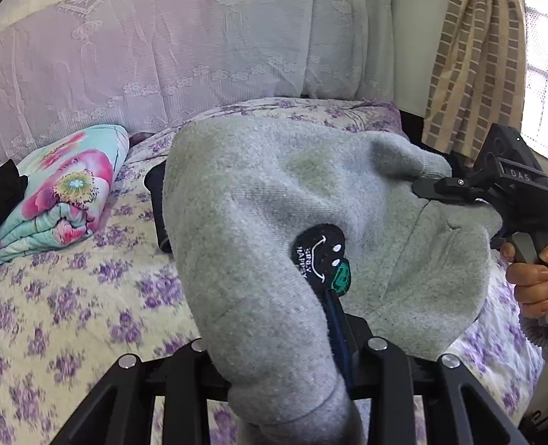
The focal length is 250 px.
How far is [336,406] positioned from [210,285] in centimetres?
5.5

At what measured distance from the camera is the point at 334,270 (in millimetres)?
105

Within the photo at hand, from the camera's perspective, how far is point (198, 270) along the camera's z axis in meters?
0.073

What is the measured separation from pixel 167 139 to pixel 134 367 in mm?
709

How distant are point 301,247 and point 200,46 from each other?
30.80 inches

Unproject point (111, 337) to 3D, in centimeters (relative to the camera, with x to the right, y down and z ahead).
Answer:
(-18.8, 12.6, 21.6)

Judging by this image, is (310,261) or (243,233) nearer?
(243,233)

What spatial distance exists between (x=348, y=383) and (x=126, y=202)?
21.03 inches

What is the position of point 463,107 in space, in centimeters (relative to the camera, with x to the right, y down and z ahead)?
(58.7, -38.0, 55.0)

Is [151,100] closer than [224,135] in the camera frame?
No

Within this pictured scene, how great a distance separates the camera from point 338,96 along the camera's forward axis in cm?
84.3

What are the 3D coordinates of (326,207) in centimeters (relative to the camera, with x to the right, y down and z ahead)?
(2.2, -0.6, 10.3)

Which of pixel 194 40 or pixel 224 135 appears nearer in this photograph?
pixel 224 135

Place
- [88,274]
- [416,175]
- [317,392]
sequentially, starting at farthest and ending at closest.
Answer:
1. [88,274]
2. [416,175]
3. [317,392]

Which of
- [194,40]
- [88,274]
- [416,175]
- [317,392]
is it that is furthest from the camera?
[194,40]

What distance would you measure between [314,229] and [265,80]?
2.522 ft

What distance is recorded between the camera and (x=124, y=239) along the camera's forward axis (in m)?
0.363

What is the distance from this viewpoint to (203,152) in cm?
9.2

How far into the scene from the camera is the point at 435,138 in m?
0.653

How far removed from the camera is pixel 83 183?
352mm

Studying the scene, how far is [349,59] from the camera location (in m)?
0.766

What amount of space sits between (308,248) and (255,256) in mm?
33

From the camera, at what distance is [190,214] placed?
0.080 meters
